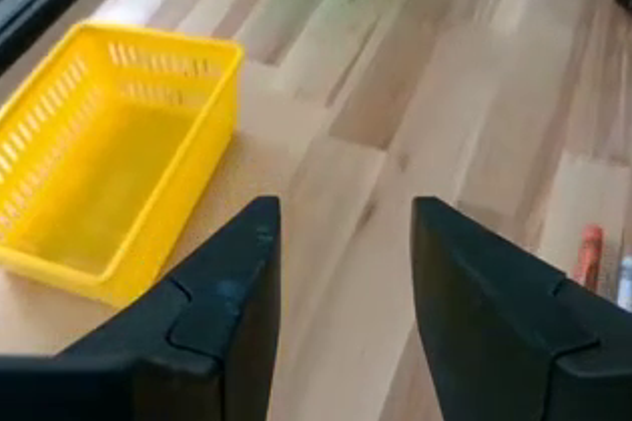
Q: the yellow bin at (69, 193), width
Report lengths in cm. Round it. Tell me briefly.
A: About 12 cm.
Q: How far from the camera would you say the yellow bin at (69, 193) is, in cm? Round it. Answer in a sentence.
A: It's 37 cm away.
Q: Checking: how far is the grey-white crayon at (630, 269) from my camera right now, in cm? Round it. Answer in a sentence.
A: I'd estimate 29 cm.
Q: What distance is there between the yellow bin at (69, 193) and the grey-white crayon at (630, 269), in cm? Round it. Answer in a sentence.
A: The distance is about 29 cm.
